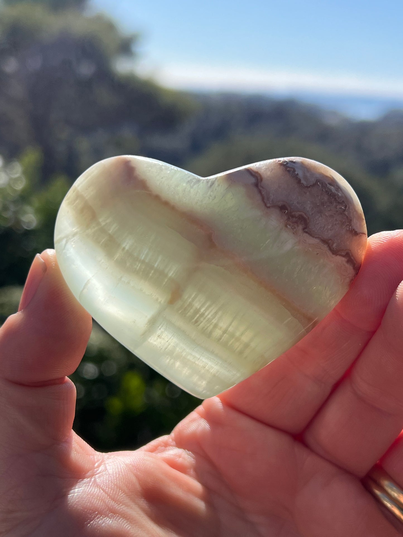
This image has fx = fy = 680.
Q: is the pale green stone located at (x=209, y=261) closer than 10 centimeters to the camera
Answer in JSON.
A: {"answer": false}
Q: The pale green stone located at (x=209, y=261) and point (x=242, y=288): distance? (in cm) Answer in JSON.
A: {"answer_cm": 1.0}
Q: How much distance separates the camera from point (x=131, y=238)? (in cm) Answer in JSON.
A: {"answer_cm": 16.5}
